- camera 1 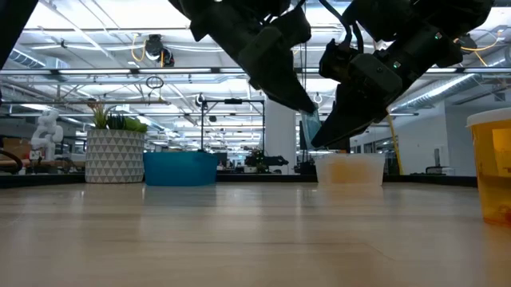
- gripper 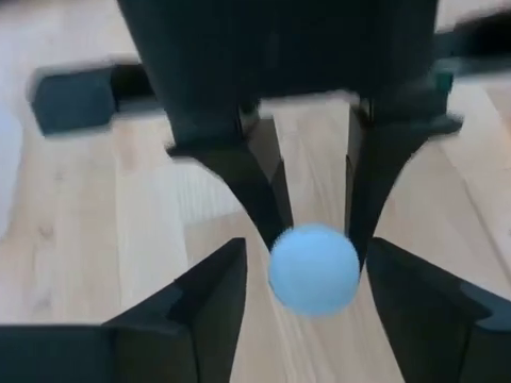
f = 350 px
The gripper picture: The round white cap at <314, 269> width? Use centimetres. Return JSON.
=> {"result_cm": 2.7}
